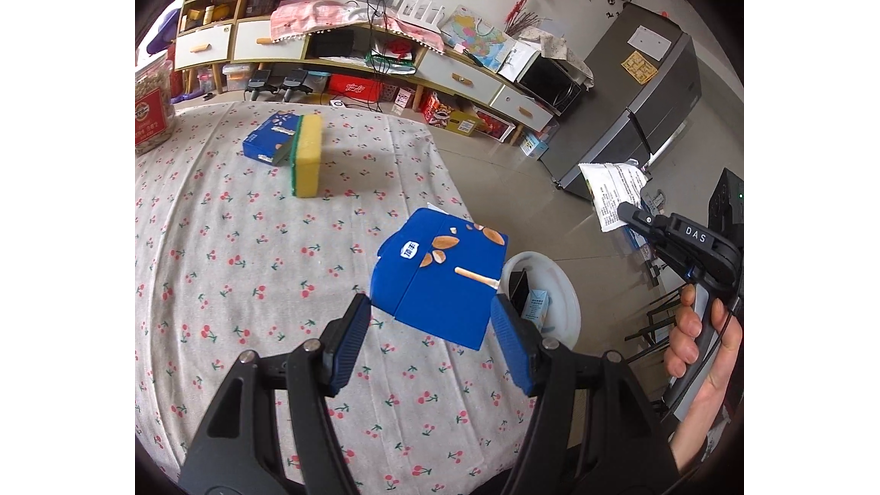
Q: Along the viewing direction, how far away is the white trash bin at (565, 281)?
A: Approximately 374 mm
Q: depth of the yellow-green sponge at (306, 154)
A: Approximately 190 mm
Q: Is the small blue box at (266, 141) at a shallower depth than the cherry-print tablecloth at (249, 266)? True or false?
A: False
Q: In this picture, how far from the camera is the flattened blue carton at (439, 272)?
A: Approximately 129 mm
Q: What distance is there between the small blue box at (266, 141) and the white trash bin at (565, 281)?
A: Approximately 515 mm
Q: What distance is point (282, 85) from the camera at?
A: Approximately 705 mm
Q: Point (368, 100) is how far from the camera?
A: Approximately 1021 mm
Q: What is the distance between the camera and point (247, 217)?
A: Approximately 188 mm
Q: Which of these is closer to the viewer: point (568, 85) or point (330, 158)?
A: Point (330, 158)
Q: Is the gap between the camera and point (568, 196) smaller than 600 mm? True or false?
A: False
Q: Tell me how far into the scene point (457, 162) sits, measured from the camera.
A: Approximately 1019 mm
